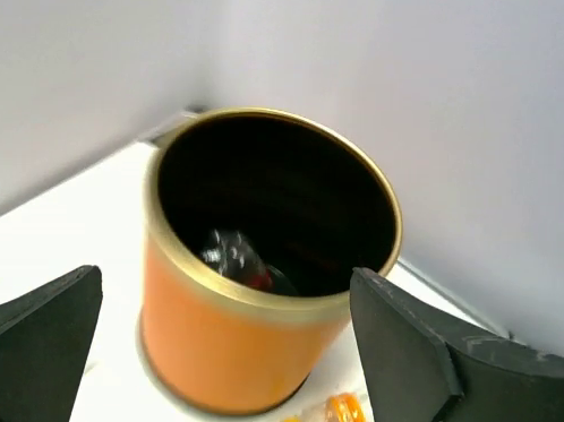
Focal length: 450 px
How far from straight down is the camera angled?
43°

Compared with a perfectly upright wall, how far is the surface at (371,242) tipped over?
2°

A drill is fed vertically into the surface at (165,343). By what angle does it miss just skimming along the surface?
1°

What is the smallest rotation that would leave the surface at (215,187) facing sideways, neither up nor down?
6°

